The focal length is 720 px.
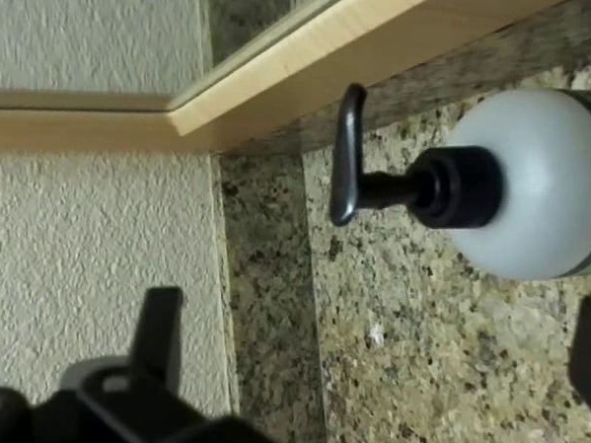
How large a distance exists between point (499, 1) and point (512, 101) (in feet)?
0.133

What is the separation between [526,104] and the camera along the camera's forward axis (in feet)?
0.801

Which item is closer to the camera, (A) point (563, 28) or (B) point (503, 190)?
(B) point (503, 190)

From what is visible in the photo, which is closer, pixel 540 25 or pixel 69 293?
pixel 540 25

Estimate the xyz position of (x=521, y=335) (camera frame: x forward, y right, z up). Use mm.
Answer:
(408, 124, -63)

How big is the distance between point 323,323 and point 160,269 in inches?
5.46

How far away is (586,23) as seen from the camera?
0.305 m

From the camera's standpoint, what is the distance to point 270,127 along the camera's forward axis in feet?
1.540

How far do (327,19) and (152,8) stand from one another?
0.324m

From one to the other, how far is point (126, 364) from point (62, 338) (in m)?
0.435

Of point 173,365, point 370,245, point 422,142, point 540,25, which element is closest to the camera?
point 173,365

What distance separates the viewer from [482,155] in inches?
9.47

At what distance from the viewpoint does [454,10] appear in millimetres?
268

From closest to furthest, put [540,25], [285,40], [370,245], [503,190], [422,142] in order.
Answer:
[503,190], [540,25], [285,40], [422,142], [370,245]

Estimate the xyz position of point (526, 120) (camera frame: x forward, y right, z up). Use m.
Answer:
(0.239, 0.074, 0.032)

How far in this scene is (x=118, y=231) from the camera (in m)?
0.548

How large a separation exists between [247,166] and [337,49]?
11.00 inches

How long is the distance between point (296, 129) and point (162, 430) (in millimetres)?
399

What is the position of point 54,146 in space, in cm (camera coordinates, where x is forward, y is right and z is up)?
(49.4, -16.8, 5.2)

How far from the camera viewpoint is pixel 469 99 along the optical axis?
1.423 feet

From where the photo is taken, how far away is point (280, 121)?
45.8cm

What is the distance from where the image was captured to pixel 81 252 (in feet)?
1.756

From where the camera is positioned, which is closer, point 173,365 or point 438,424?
point 173,365
